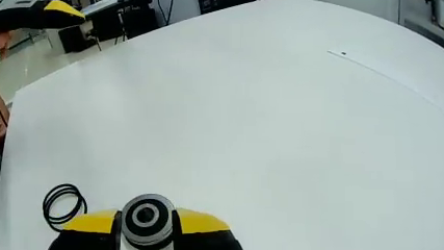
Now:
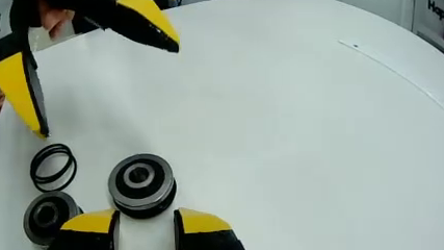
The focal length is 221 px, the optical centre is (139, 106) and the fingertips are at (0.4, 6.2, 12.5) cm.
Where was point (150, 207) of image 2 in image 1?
[155, 243]
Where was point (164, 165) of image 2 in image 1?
[167, 202]
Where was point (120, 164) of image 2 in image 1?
[129, 203]
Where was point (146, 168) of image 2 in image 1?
[152, 208]
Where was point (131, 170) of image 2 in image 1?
[139, 210]
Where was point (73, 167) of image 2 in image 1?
[83, 206]
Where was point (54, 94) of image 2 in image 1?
[50, 122]
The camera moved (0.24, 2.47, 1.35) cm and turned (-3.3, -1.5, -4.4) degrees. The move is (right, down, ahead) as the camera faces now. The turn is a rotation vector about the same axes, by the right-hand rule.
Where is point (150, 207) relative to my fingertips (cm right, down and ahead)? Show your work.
Match in image 1: (155, 243)
Lens distortion: too large to triangulate
Estimated depth ≈ 11.9 cm
Right of the camera ≈ 0.7 cm
Down from the camera ≈ 5.9 cm
From the fingertips = (right, down, depth) - fingertips = (0.7, 5.9, 11.9) - (0.4, 6.2, 12.5) = (0.3, -0.3, -0.6) cm
Would closing now pinch that exact spot? yes
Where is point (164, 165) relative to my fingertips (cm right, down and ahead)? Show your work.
Match in image 1: (167, 202)
Lens distortion: too large to triangulate
Estimated depth ≈ 13.7 cm
Right of the camera = (x - centre x) × depth / focal length = (164 - 139) × 13.7 / 221 = 1.5 cm
Down from the camera = (y - centre y) × depth / focal length = (165 - 106) × 13.7 / 221 = 3.7 cm
From the fingertips = (right, down, depth) - fingertips = (1.5, 3.7, 13.7) - (0.4, 6.2, 12.5) = (1.1, -2.5, 1.2) cm
Would closing now pinch that exact spot? no
